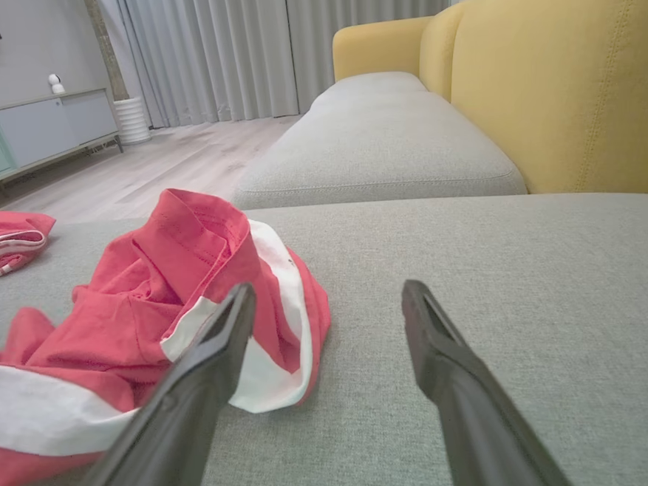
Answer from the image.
- Where along the depth axis is pixel (548, 401), counting from the camera?
A. 55 cm
B. 32 cm
C. 11 cm
D. 19 cm
- D
- Where along the depth axis is pixel (441, 377), counting from the camera?
A. 14 cm
B. 8 cm
- B
- Where along the depth axis is pixel (236, 332), counting from the camera?
A. 6 cm
B. 9 cm
C. 18 cm
D. 13 cm
- B
